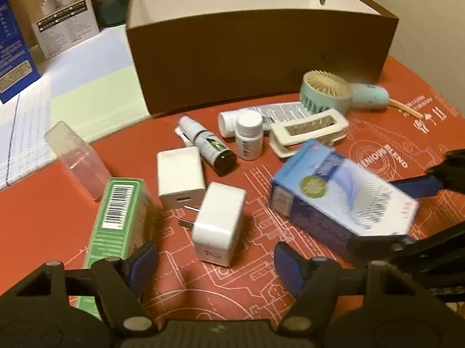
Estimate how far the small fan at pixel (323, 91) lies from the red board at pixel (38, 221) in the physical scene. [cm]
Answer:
34.6 cm
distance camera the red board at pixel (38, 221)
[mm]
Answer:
244 mm
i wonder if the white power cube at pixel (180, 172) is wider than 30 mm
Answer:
Yes
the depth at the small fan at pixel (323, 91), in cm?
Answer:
27.8 cm
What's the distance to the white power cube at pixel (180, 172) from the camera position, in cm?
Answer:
24.2 cm
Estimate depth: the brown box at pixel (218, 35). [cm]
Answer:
24.8 cm
